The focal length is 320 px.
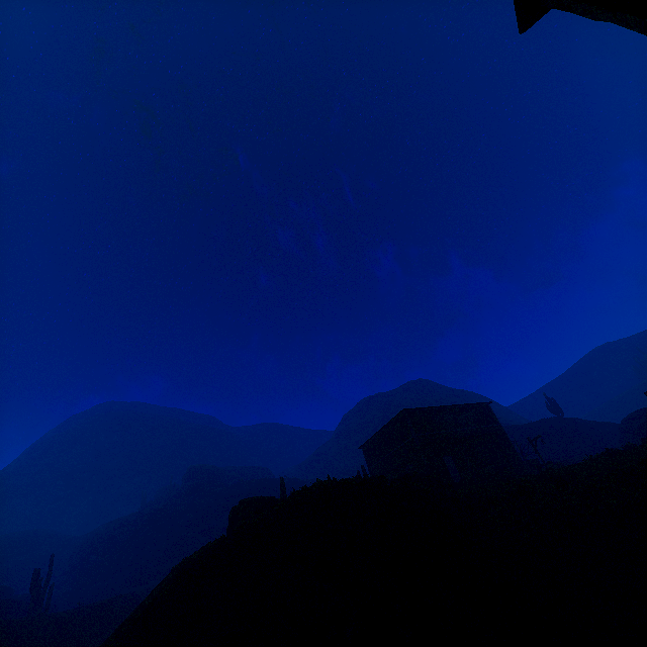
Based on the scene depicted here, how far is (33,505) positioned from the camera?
225ft

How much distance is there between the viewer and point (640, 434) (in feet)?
109

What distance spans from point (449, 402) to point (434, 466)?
42.6m

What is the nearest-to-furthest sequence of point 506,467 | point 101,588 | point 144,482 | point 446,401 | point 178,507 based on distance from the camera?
point 506,467
point 101,588
point 178,507
point 446,401
point 144,482

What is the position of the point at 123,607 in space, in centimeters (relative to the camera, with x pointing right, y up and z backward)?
(-1842, -2616, -2984)

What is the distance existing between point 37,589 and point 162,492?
3078 cm

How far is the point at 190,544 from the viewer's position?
1629 inches

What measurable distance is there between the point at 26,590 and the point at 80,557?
8.19 metres

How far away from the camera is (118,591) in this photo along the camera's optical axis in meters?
37.2

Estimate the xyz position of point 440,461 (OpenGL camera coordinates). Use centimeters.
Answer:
(881, -1042, -2442)

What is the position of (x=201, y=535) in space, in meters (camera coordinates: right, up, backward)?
(-15.97, -27.76, -42.41)

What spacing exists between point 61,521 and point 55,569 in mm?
22299

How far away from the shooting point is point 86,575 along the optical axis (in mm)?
42125

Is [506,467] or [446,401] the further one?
[446,401]

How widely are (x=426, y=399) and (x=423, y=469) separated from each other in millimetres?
46463

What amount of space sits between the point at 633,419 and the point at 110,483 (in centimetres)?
9596

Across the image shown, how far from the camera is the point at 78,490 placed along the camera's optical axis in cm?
7350

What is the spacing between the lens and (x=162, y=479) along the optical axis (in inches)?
2968

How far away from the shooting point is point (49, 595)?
100 ft

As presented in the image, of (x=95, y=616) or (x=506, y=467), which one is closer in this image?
(x=506, y=467)

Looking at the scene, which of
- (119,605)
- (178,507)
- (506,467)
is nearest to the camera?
(506,467)

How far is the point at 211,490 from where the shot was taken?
5159 cm

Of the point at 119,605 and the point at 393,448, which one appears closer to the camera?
the point at 393,448
